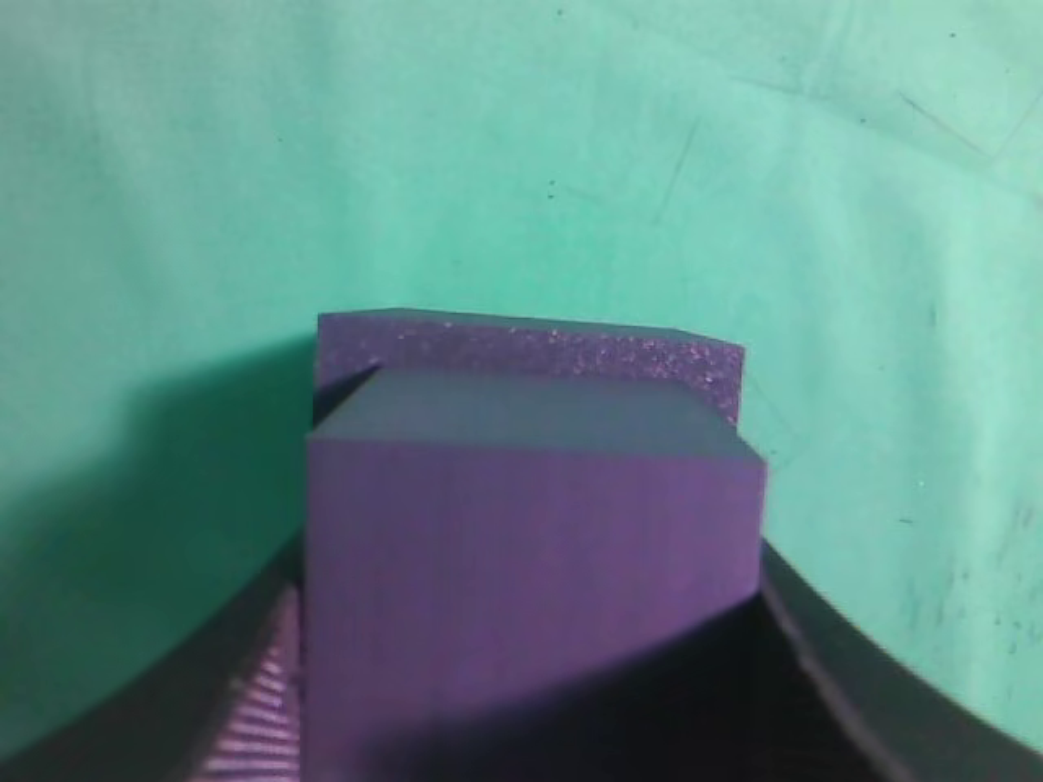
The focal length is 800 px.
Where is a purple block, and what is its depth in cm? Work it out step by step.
Pixel: (515, 530)
Opposite edges: (307, 574), (757, 584)
Apparent size = sqrt((757 - 307)^2 + (584 - 574)^2) = 450 px
True size ≈ 5.3 cm
Distance from the camera = focal length * true size / apparent size = 800 * 5.3 / 450 = 9.4 cm
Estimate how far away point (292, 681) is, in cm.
9.3
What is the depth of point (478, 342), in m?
0.134
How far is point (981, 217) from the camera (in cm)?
22.4
